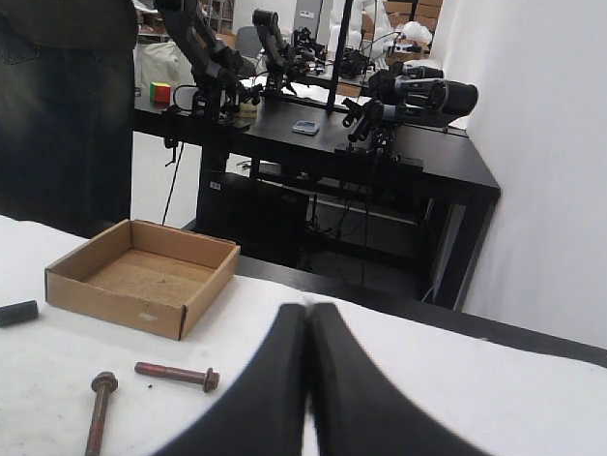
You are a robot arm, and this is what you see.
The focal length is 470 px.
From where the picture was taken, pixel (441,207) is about 2119 millimeters away.
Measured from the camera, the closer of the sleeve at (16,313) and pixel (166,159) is the sleeve at (16,313).
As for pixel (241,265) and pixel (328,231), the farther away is pixel (328,231).
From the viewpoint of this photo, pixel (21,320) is 460 millimeters away.
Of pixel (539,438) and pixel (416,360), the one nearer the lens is pixel (539,438).
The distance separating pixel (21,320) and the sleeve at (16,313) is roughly 11 millimeters.
